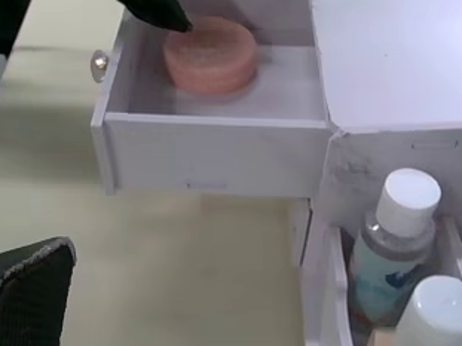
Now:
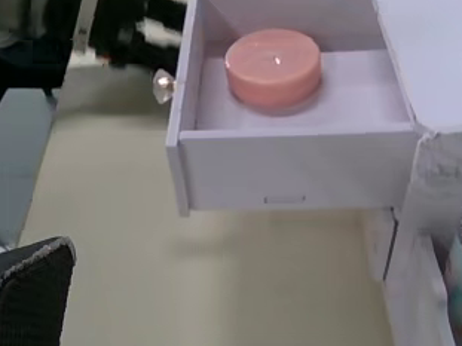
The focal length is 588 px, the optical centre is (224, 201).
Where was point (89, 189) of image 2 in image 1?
[27, 161]
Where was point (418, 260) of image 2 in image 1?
[327, 250]
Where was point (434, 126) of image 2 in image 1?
[344, 126]
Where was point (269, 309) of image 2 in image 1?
[190, 288]
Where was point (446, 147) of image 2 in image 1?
[355, 146]
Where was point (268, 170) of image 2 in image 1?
[189, 155]
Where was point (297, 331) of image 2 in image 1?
[214, 311]
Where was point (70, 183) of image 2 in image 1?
[8, 154]
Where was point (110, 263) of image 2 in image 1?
[41, 235]
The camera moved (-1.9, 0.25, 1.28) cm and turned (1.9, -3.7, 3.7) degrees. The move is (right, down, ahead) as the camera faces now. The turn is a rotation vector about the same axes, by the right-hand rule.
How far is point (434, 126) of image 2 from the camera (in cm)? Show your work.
Same point in image 1: (344, 126)
Lens distortion: small
With the camera's turn undone = (344, 126) rotated by (-1.9, 3.7, -3.7) degrees = (379, 136)
Disparity in x = 379 - 434 = -55 px
Pixels from centre = 379 - 224 = 155 px
Depth = (focal length * move right - pixels from centre * move ahead) / disparity = (588 * (-1.9) - 155 * 1.28) / (-55) = (-1117.2 - 198.4) / (-55) = -1315.6 / (-55) = 23.9 cm
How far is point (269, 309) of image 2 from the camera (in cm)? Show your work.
Same point in image 1: (190, 288)
Lens distortion: small
With the camera's turn undone = (190, 288) rotated by (-1.9, 3.7, -3.7) degrees = (234, 309)
Disparity in x = 234 - 269 = -35 px
Pixels from centre = 234 - 224 = 10 px
Depth = (focal length * move right - pixels from centre * move ahead) / disparity = (588 * (-1.9) - 10 * 1.28) / (-35) = (-1117.2 - 12.8) / (-35) = -1130 / (-35) = 32.3 cm
